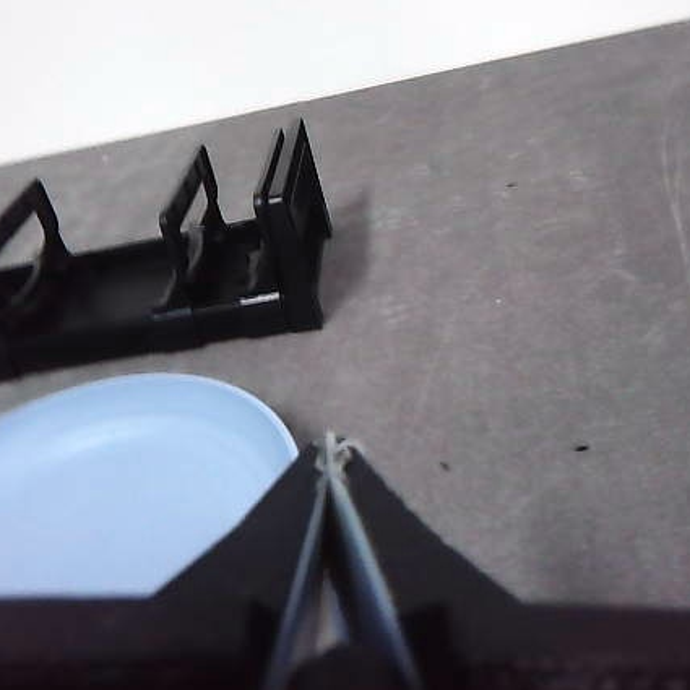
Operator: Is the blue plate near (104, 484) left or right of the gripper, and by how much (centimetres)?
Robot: left by 10.4 cm
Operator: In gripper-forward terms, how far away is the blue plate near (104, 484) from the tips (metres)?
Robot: approx. 0.167 m
